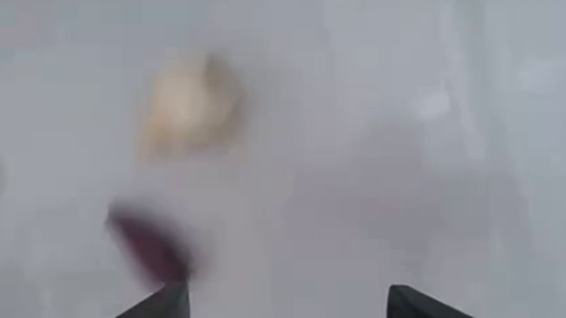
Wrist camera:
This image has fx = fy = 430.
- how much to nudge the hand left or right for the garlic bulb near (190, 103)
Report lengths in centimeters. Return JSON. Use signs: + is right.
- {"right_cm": -4.3}
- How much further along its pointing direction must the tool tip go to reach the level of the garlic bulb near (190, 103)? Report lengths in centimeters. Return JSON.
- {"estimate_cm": 14.3}
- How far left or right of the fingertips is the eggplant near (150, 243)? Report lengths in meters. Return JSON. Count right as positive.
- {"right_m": -0.064}
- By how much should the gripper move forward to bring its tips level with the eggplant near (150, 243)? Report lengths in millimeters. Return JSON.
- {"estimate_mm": 117}
